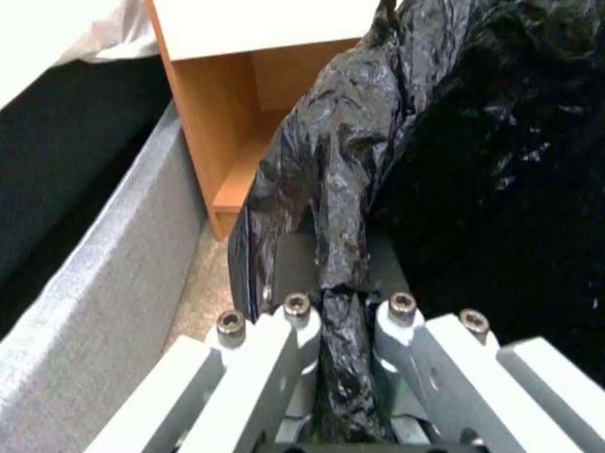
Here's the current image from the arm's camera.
### For this image, determine the depth of the surface at (x=95, y=62).
447 mm

### Camera-to-surface at (x=361, y=418) range?
90 mm

### In three-dimensional space, how far apart are the surface at (x=95, y=62) and the surface at (x=349, y=307)?
497 mm

### What's the distance from my viewpoint to the surface at (x=21, y=316)?
337 mm

### Relative to the surface at (x=478, y=29), how far back does the surface at (x=293, y=38) sit?
305 mm

### Give me the depth of the surface at (x=136, y=280).
455 mm

### What's the depth of the surface at (x=349, y=307) in this frame?
97 mm

### How much distance lies between the surface at (x=21, y=316) and the surface at (x=361, y=418), point to point?
400 mm

